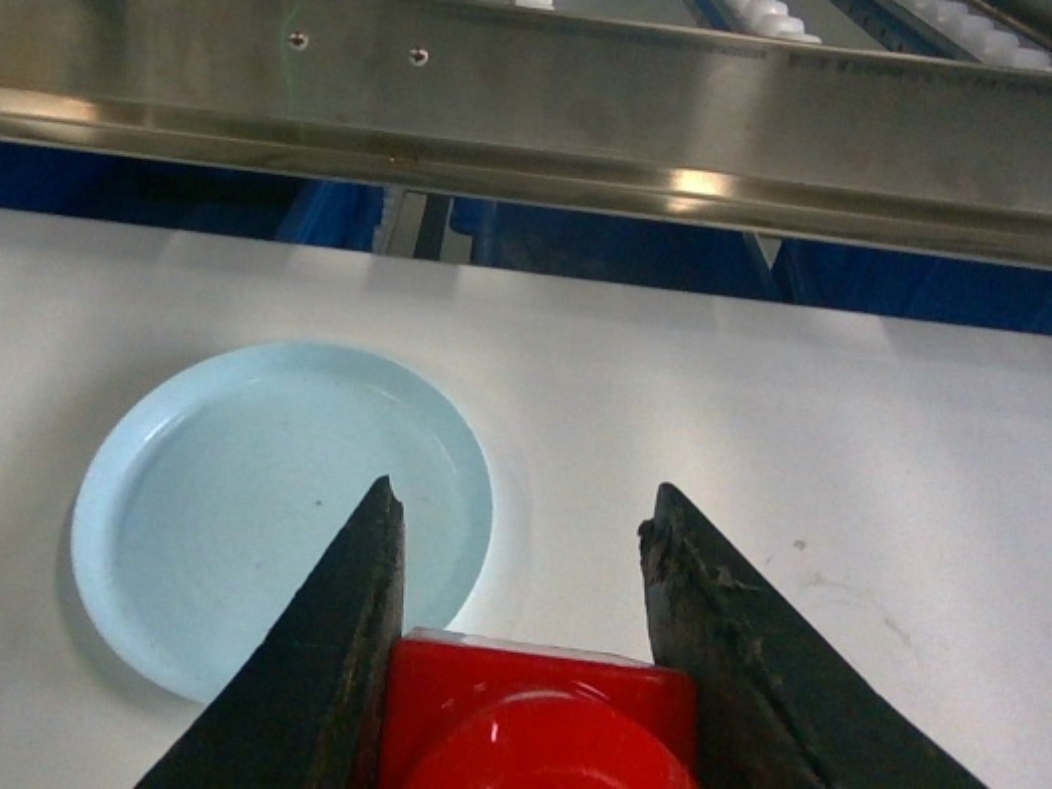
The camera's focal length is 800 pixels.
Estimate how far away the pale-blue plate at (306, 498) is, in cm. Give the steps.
True size ≈ 18.3 cm
Opposite edges: (75, 572), (479, 444)
Size in pixels = sqrt((479 - 75)^2 + (572 - 444)^2) = 424 px
Depth = focal length * true size / size in pixels = 800 * 18.3 / 424 = 34.5 cm
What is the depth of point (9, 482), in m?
0.371
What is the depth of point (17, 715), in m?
0.304
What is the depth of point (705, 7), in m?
0.610
